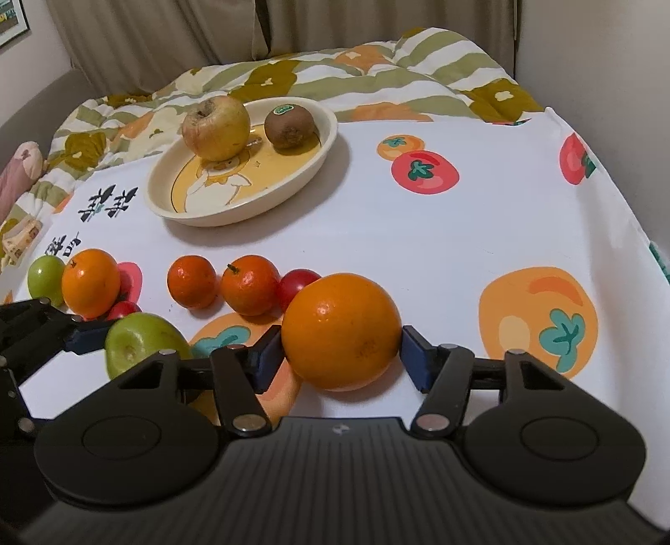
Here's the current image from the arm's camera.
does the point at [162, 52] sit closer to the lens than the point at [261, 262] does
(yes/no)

no

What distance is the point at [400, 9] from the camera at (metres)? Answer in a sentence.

The range from the camera to the point at [400, 9] is 0.937 metres.

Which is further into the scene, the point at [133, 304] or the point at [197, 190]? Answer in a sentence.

Looking at the point at [133, 304] and the point at [197, 190], the one further back is the point at [197, 190].

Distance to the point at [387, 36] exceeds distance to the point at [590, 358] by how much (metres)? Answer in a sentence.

The offset in depth of the point at [387, 36] relative to the point at [590, 358] is 0.904 metres.

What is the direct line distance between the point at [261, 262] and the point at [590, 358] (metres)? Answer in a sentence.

The straight-line distance between the point at [261, 262] and the point at [590, 358] is 0.213 metres.

